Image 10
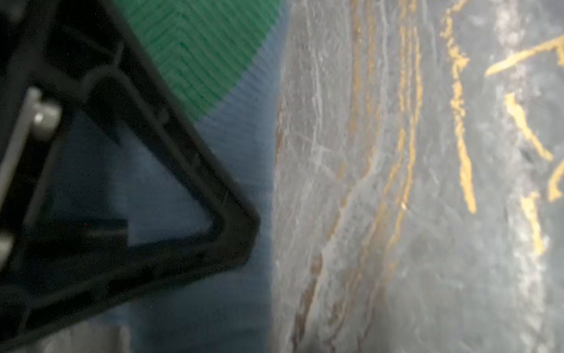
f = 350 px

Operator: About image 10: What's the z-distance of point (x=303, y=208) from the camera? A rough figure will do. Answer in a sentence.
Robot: In camera coordinates, point (x=303, y=208) has a depth of 12 cm.
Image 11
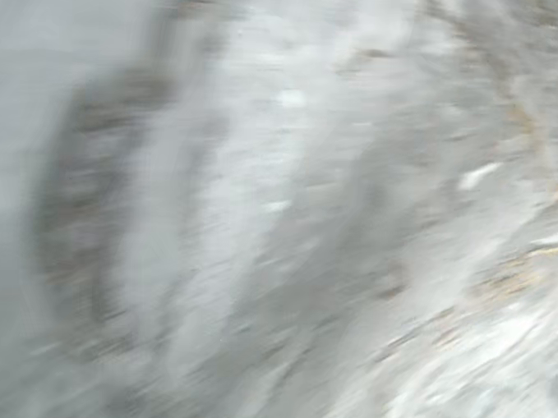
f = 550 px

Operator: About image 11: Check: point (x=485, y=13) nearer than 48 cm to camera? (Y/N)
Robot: Y
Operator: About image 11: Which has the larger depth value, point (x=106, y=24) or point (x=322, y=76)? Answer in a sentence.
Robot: Depth comparison of point (x=106, y=24) and point (x=322, y=76): the farther is point (x=106, y=24).
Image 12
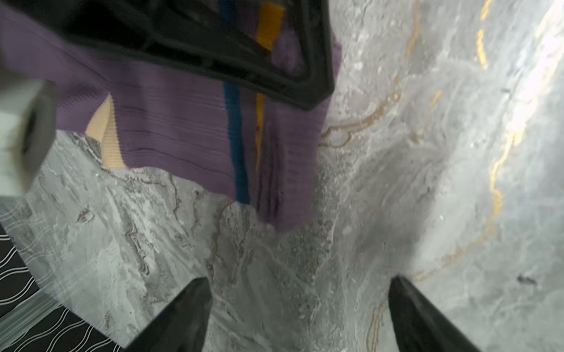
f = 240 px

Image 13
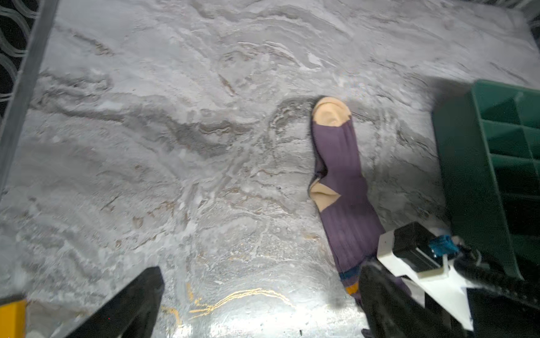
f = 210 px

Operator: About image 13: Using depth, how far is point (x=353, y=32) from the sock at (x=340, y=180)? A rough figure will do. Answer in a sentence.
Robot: The segment joining point (x=353, y=32) and the sock at (x=340, y=180) has a length of 32 cm.
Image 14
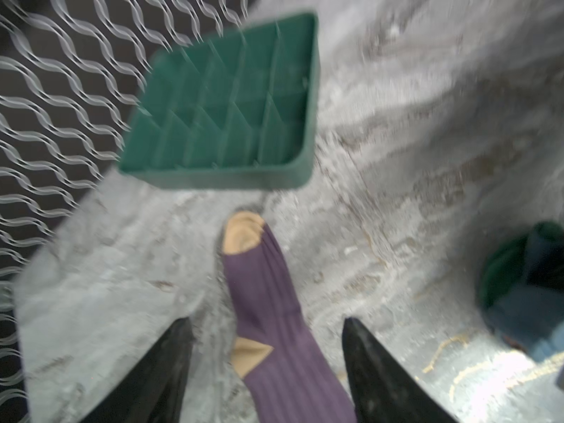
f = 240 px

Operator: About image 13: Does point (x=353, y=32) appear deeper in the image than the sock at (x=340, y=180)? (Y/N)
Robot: Y
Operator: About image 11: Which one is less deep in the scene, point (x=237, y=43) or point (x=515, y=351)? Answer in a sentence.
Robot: Between point (x=237, y=43) and point (x=515, y=351), the lens is nearest to point (x=515, y=351).
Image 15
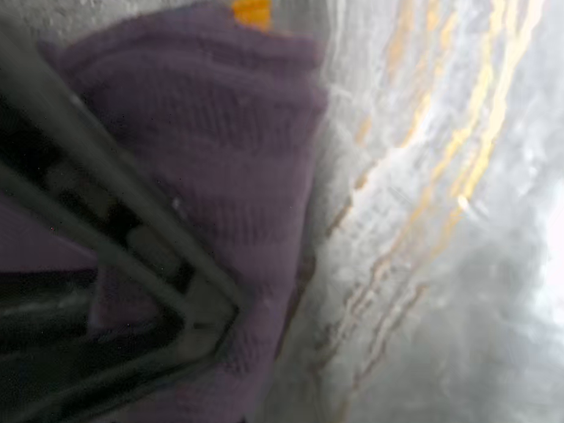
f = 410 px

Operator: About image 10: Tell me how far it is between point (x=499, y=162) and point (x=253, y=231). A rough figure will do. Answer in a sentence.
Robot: Going straight from point (x=499, y=162) to point (x=253, y=231) covers 7 cm.
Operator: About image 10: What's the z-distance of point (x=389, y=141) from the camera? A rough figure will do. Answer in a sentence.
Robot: Seen from the camera, point (x=389, y=141) lies at a depth of 11 cm.
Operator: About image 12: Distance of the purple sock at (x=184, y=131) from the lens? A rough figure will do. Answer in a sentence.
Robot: The depth at the purple sock at (x=184, y=131) is 14 cm.
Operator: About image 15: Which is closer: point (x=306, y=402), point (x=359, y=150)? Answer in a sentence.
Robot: Comparing how far point (x=306, y=402) and point (x=359, y=150) are from the camera, the nearer is point (x=359, y=150).
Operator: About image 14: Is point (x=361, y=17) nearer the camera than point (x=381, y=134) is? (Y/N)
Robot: N
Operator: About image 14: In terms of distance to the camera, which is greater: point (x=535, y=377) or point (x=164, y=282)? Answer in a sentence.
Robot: Between point (x=535, y=377) and point (x=164, y=282), the one lying at greater depth is point (x=164, y=282).
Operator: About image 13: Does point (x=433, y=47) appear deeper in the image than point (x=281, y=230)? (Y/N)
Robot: Y
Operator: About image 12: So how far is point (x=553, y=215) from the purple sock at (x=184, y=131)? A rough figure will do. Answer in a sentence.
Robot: Point (x=553, y=215) and the purple sock at (x=184, y=131) sit about 17 cm from each other.
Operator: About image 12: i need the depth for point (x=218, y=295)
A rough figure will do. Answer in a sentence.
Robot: Judging by eye, point (x=218, y=295) is 23 cm from the camera.
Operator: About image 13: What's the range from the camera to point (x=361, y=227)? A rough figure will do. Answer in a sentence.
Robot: The photo places point (x=361, y=227) at a depth of 35 cm.
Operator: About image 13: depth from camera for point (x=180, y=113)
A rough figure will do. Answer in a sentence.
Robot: Point (x=180, y=113) has a depth from the camera of 33 cm.
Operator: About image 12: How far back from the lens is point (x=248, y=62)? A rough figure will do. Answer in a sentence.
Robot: The depth of point (x=248, y=62) is 7 cm.
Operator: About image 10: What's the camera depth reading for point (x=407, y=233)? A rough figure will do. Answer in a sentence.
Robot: Seen from the camera, point (x=407, y=233) lies at a depth of 11 cm.
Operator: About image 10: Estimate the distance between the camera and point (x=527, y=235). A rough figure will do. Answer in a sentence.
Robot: The distance from the camera to point (x=527, y=235) is 11 cm.
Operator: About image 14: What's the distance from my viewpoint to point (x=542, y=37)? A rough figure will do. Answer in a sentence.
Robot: The depth at point (x=542, y=37) is 30 cm.
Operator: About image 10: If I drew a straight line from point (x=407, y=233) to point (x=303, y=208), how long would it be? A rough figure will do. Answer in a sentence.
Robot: Measured in 3D, the distance from point (x=407, y=233) to point (x=303, y=208) is 3 cm.
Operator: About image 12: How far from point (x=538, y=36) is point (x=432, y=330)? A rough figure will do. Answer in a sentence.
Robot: The actual distance between point (x=432, y=330) and point (x=538, y=36) is close to 9 cm.
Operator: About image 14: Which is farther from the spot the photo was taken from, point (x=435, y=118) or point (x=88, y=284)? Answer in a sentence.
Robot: For point (x=435, y=118) versus point (x=88, y=284), the deeper object is point (x=88, y=284).
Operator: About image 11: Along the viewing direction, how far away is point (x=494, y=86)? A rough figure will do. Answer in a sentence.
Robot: Point (x=494, y=86) appears at a camera distance of 20 cm.
